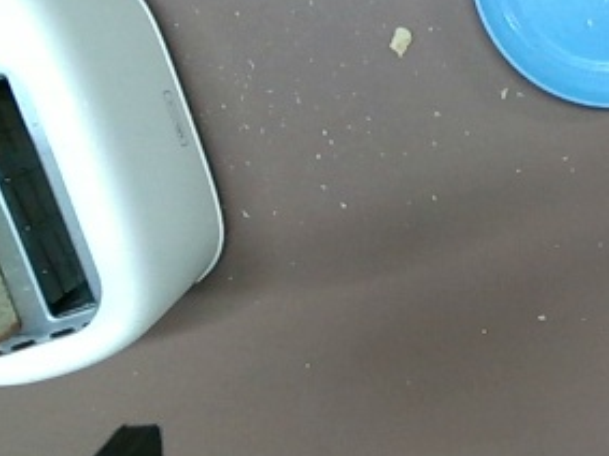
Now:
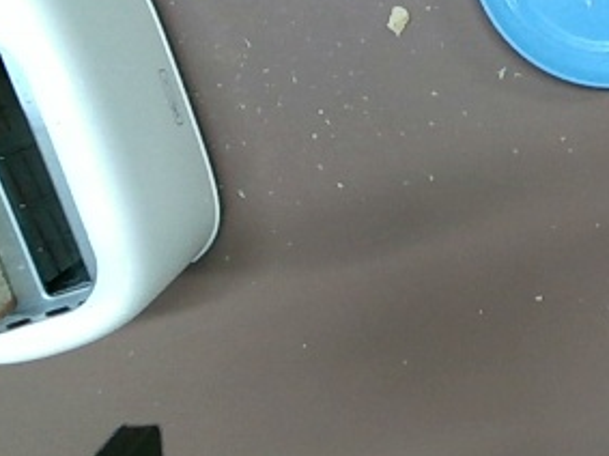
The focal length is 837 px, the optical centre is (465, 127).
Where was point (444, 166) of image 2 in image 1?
[447, 186]
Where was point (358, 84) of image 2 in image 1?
[361, 105]
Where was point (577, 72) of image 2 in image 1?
[579, 92]
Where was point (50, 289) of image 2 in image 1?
[55, 310]
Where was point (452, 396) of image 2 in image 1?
[456, 416]
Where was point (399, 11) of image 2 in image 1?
[402, 32]
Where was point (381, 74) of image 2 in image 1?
[384, 94]
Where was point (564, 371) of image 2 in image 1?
[568, 390]
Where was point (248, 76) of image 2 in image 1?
[252, 97]
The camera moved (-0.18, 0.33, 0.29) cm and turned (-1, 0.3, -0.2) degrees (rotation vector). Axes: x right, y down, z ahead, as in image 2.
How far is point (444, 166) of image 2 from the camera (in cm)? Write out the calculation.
Match in image 1: (447, 186)
Lens distortion: small
Without the rotation = (447, 186) rotated by (1, -0.3, 0.2) degrees = (442, 171)
Shift in y = 171 − 166 = 5 px, too small to triangulate
Depth ≈ 59.5 cm
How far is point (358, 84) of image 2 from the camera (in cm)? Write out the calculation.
Match in image 1: (361, 105)
Lens distortion: small
Without the rotation = (361, 105) rotated by (1, -0.3, 0.2) degrees = (357, 90)
Shift in y = 90 − 84 = 6 px, too small to triangulate
Depth ≈ 58.3 cm
